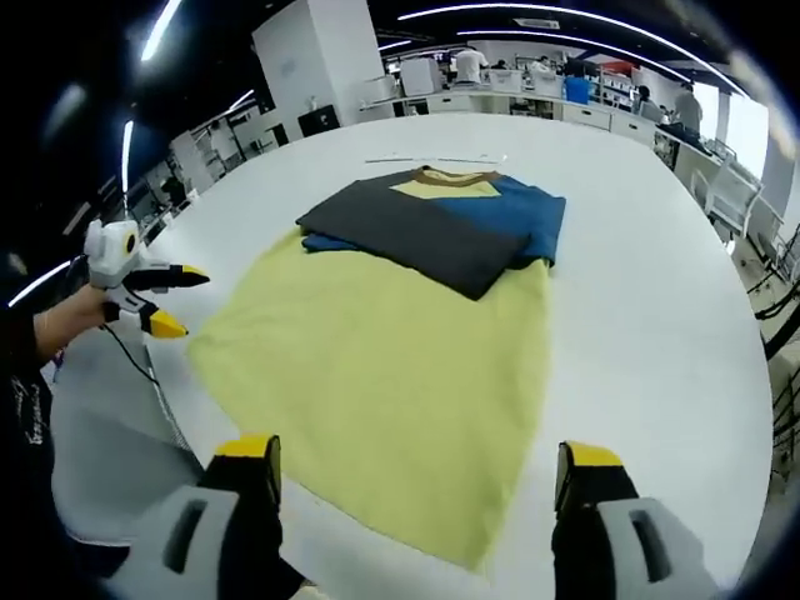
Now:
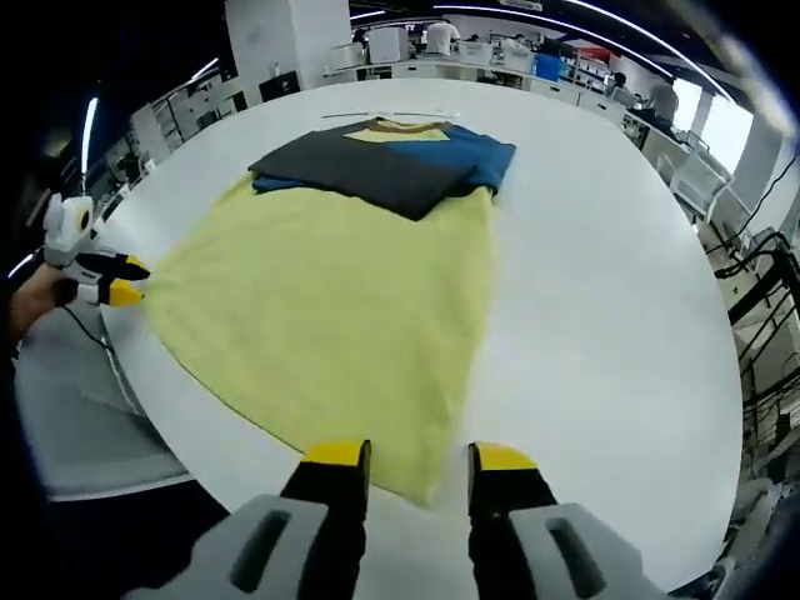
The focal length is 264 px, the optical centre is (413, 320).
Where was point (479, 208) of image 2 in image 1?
[535, 282]
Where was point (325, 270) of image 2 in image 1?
[386, 354]
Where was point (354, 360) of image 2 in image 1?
[417, 450]
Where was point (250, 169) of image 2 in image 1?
[298, 223]
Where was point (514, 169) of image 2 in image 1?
[565, 225]
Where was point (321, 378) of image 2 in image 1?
[385, 464]
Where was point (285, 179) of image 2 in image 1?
[336, 239]
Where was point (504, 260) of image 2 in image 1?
[559, 345]
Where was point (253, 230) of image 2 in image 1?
[306, 296]
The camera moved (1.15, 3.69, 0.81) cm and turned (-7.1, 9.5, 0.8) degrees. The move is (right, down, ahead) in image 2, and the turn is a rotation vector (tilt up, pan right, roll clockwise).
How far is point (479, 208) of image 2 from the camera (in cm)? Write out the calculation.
Same point in image 1: (535, 282)
Lens distortion: too large to triangulate
Depth ≈ 19.9 cm
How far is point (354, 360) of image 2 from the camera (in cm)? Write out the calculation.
Same point in image 1: (417, 450)
Lens distortion: too large to triangulate
Depth ≈ 14.2 cm
